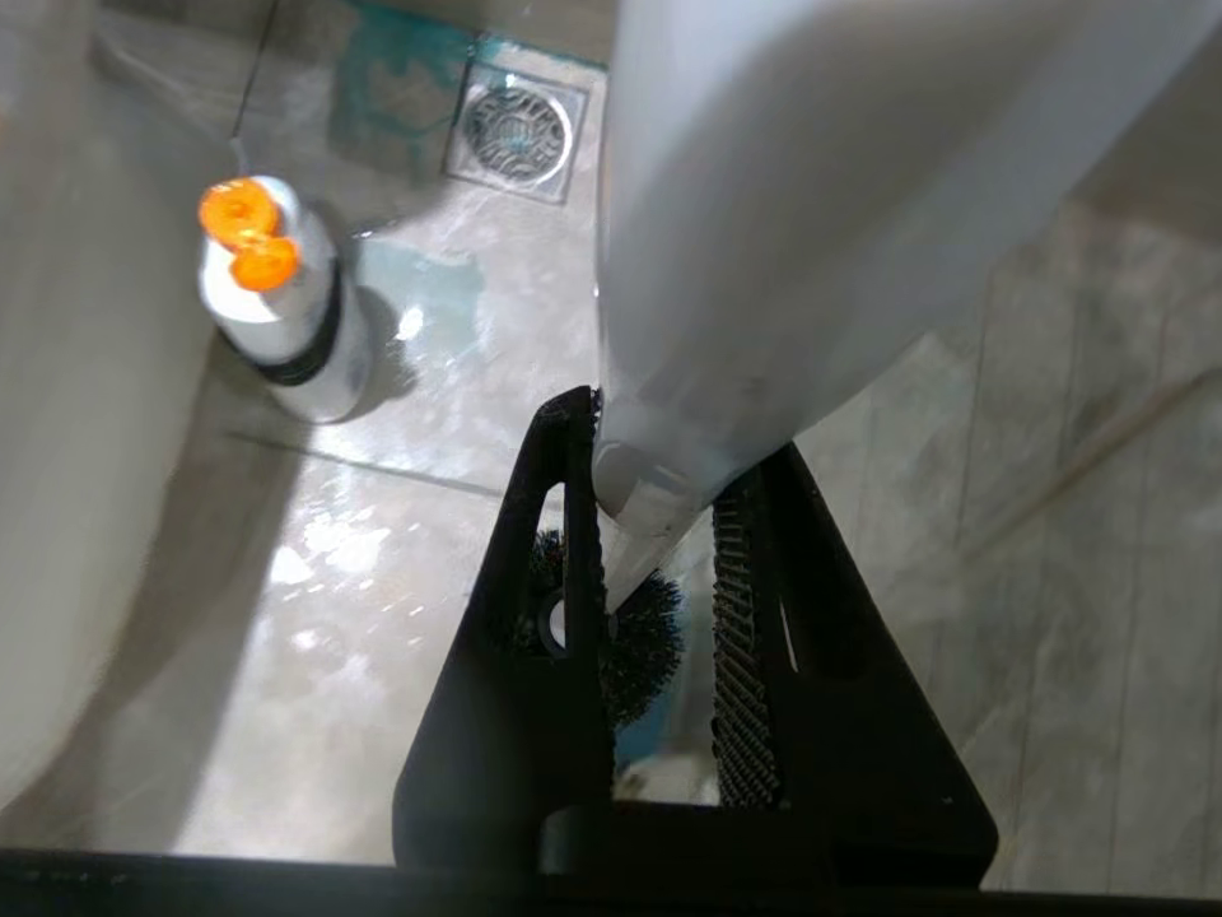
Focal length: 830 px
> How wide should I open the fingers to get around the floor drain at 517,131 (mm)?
101
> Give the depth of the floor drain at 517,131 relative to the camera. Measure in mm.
657
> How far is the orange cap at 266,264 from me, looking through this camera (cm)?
34.7
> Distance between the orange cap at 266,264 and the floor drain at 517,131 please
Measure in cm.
36.7
